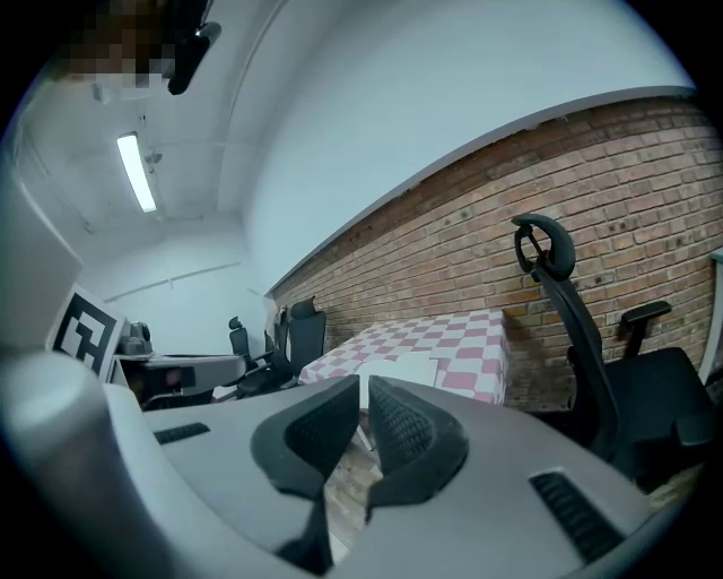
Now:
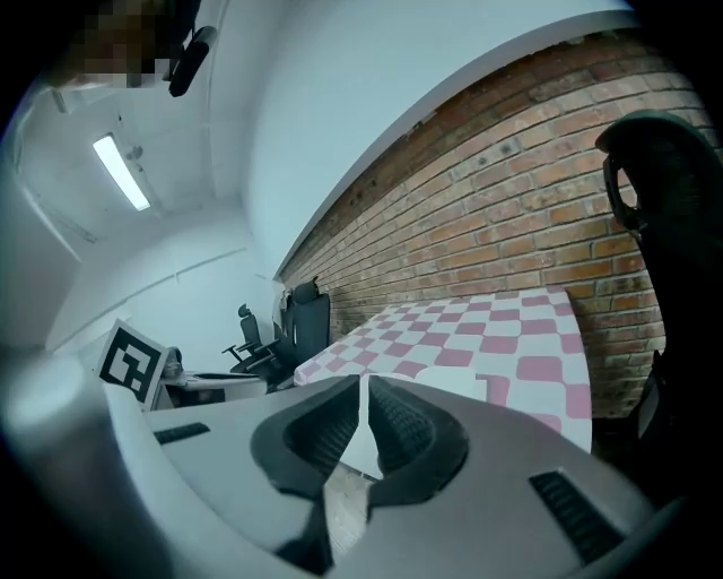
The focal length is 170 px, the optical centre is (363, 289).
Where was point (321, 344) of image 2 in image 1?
[316, 354]
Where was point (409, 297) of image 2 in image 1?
[392, 316]
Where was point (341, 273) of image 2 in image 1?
[336, 294]
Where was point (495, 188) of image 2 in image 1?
[454, 241]
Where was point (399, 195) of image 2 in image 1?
[388, 239]
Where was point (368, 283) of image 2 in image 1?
[359, 304]
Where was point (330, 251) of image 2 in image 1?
[327, 275]
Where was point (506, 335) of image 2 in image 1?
[454, 337]
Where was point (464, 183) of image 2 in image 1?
[434, 236]
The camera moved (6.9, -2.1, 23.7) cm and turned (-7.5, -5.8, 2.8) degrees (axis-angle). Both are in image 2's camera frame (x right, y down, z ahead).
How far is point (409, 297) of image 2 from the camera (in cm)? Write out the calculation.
Same point in image 1: (392, 316)
Lens distortion: small
Without the rotation = (392, 316) rotated by (7.5, 5.8, -2.8) degrees = (410, 292)
Disparity in y = 292 - 297 = -5 px, too small to triangulate
Estimated depth ≈ 85.4 cm
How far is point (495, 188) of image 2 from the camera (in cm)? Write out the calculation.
Same point in image 1: (454, 241)
Lens distortion: too large to triangulate
Estimated depth ≈ 40.7 cm
